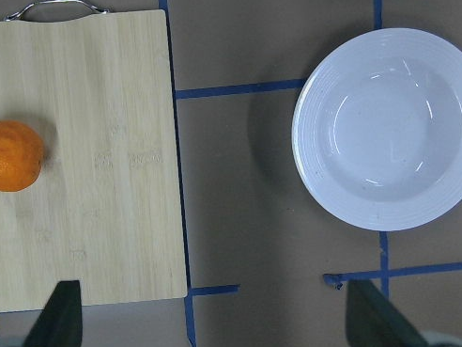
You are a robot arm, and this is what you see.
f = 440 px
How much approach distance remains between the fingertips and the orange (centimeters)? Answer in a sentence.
In the pointing direction, the distance still to close between the jaws and the orange is 26.4 centimeters.
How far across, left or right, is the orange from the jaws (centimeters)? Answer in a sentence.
With respect to the gripper tips, the lateral displacement of the orange is 18.0 centimeters left.
